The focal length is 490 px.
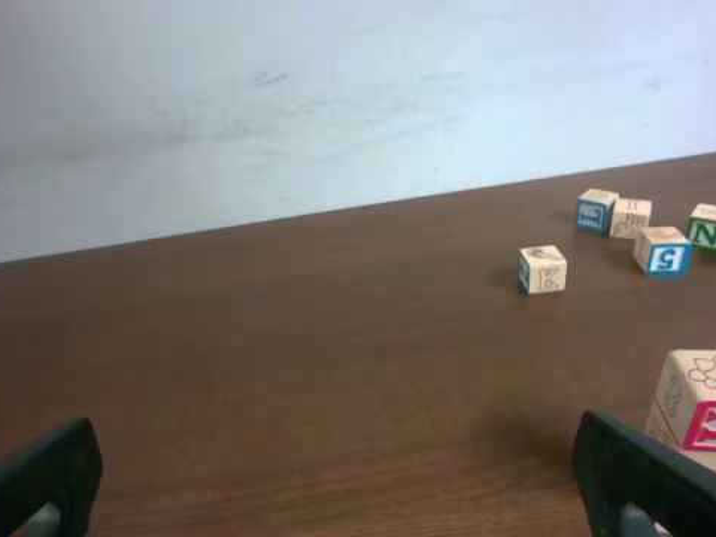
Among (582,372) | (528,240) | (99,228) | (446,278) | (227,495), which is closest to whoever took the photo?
(227,495)

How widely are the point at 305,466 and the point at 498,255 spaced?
0.286 m

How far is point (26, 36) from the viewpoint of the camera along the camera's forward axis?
0.493 meters

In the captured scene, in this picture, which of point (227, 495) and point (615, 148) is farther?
point (615, 148)

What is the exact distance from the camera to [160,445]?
321 millimetres

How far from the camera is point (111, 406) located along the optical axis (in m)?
0.360

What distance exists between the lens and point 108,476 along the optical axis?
30.4 centimetres

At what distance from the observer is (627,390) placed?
31.9cm

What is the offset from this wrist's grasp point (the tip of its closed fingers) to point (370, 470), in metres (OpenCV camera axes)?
(0.012, 0.087, 0.193)

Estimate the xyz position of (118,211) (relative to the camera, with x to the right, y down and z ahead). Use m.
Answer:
(-0.302, -0.073, 0.598)

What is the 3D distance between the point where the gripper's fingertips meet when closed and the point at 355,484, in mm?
207

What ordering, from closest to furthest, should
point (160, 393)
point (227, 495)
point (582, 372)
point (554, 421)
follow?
point (227, 495)
point (554, 421)
point (582, 372)
point (160, 393)

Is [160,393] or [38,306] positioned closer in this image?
[160,393]

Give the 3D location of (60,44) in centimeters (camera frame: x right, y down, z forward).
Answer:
(-31.7, -23.9, 50.0)

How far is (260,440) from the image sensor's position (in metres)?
0.316

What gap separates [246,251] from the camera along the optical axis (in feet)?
1.830

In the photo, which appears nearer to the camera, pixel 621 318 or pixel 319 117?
pixel 621 318

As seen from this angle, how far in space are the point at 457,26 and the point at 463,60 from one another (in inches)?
1.45

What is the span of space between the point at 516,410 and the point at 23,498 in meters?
0.293

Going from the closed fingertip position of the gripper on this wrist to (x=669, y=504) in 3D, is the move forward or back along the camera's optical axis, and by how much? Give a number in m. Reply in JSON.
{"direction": "back", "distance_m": 0.024}

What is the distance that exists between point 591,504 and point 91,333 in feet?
1.523

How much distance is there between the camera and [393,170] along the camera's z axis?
60.8 cm

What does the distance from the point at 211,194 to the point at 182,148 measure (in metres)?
0.065

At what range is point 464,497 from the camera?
0.876 ft

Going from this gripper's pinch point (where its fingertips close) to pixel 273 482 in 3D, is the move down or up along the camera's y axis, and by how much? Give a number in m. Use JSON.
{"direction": "down", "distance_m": 0.095}

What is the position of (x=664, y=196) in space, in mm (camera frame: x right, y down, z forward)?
(341, -81, 549)

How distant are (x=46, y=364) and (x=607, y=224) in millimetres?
548
